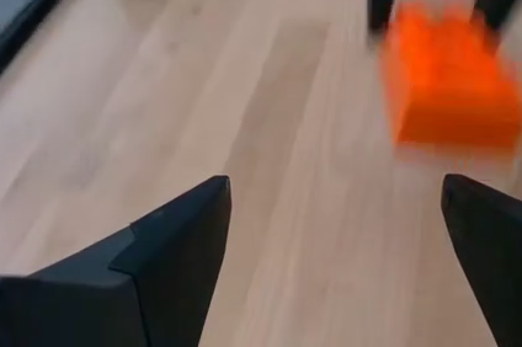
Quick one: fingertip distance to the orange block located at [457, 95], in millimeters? 41 mm.
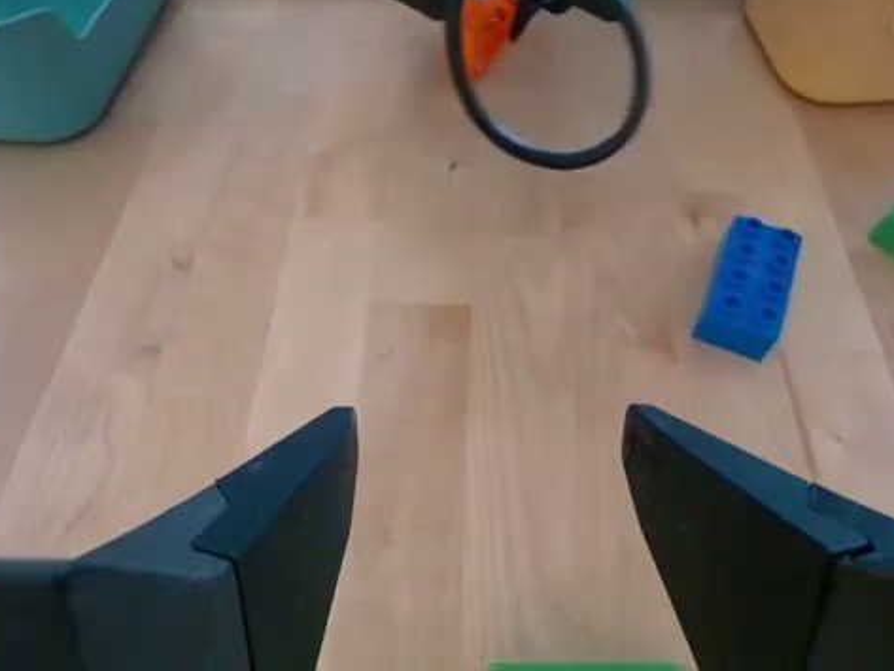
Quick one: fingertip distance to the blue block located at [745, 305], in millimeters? 202 mm.
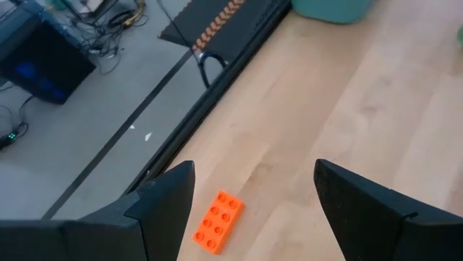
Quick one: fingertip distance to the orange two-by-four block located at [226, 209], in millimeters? 172 mm.
